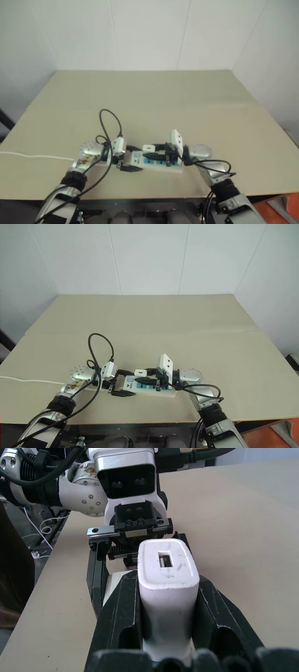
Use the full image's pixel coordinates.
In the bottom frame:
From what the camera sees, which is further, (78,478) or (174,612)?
(78,478)

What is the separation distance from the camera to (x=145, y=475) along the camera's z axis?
134mm

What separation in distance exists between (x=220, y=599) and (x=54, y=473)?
0.532ft

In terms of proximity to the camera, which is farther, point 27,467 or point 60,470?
point 27,467

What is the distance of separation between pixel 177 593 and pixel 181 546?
0.031 meters

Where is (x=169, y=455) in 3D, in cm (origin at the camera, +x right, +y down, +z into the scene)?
(1.8, -8.3, 14.5)

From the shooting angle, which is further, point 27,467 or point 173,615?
point 27,467

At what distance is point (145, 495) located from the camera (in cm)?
15.5

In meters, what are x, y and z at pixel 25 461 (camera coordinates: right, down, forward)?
(-0.138, -0.112, 0.208)

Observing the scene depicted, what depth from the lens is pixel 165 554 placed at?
8.5 centimetres

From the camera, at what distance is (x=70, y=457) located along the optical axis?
5.49 inches

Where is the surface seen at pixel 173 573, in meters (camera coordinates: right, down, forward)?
(0.010, 0.005, 0.071)

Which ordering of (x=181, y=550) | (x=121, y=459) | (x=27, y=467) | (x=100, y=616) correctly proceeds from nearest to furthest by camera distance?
(x=100, y=616) → (x=181, y=550) → (x=121, y=459) → (x=27, y=467)

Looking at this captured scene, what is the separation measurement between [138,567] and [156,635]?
0.029 metres

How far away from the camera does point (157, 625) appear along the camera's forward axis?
0.072 meters

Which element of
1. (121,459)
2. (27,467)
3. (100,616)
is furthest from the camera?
(27,467)

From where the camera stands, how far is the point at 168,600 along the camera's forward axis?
66mm

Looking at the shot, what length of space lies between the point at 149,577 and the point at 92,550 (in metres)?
0.095

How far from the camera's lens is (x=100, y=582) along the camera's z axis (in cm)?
12.9

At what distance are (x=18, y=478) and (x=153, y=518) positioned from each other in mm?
171

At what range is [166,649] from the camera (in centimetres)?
8.0

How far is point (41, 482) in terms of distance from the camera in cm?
17.2

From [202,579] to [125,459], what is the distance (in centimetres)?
9.9
